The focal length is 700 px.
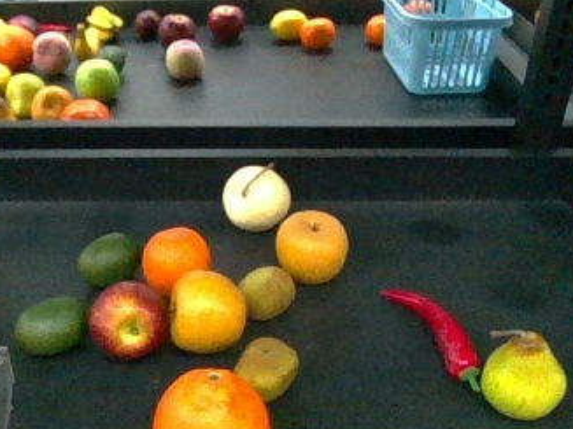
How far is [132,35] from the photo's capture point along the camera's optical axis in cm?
171.0

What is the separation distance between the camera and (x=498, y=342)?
30.31 inches

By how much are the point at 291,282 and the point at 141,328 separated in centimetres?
18.4

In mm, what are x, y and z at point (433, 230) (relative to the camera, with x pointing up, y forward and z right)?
(-22, 965, 198)

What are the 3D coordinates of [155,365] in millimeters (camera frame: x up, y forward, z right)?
(-156, 715, -136)

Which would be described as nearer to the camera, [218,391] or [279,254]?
[218,391]

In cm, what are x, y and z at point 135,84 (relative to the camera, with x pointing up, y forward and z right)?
(26.8, 142.7, -31.2)

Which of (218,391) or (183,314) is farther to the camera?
(183,314)

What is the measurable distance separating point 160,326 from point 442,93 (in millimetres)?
902

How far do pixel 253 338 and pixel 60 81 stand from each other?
893 mm

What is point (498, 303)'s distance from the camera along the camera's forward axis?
83.1cm

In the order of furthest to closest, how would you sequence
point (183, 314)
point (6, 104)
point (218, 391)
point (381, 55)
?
1. point (381, 55)
2. point (6, 104)
3. point (183, 314)
4. point (218, 391)

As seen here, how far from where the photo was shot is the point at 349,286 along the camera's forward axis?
0.849 m

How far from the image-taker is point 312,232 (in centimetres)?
83.9

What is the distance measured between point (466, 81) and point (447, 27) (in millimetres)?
127

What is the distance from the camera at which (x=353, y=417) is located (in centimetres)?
66.8

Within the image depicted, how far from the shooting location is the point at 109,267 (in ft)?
2.676

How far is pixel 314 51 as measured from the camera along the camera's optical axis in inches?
63.83

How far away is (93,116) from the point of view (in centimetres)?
117.1

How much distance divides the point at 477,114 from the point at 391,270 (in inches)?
22.18

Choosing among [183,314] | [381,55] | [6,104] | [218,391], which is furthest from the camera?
[381,55]

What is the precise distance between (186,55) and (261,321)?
0.797 m
